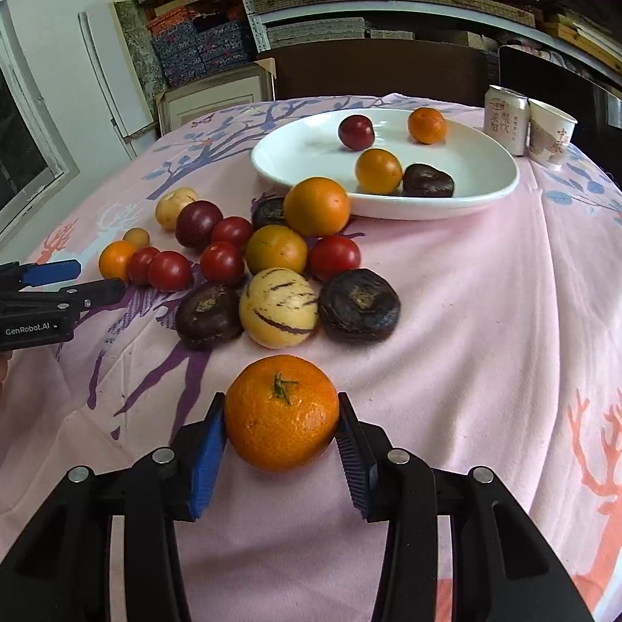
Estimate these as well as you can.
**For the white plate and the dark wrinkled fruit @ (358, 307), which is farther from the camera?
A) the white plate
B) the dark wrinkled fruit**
A)

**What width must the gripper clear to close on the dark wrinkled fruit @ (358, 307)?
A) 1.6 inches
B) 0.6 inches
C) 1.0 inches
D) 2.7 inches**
A)

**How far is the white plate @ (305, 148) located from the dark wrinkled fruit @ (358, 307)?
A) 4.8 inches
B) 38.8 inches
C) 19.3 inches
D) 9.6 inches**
D)

